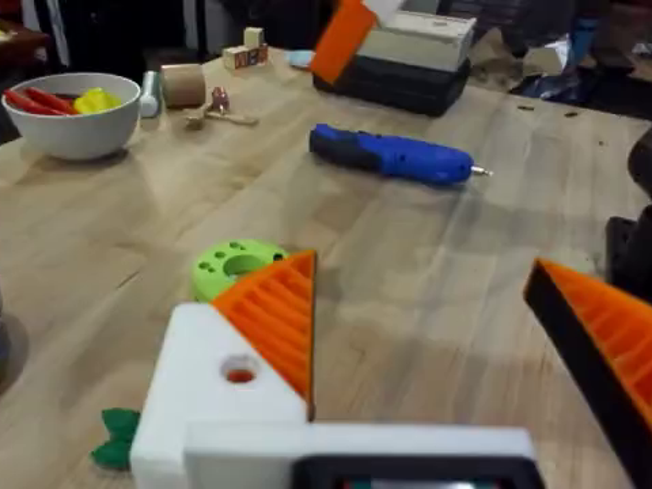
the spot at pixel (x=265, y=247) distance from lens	44.0 cm
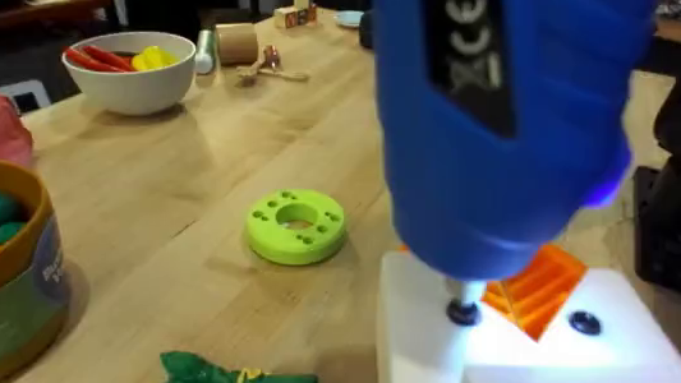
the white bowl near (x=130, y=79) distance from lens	54.4 cm
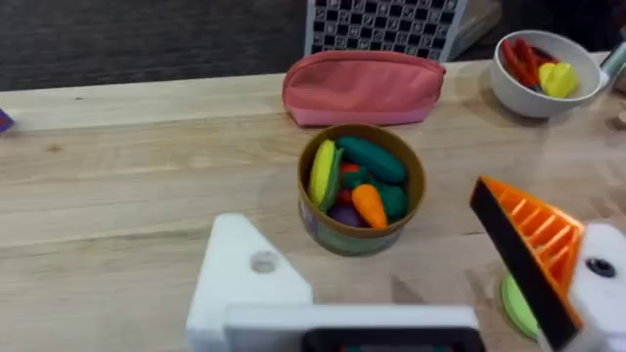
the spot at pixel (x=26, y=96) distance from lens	59.3 cm
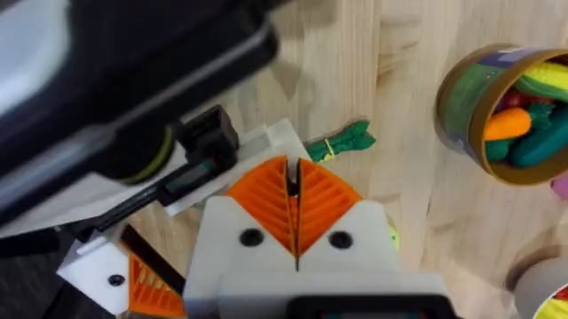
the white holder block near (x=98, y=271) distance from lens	20.5 cm
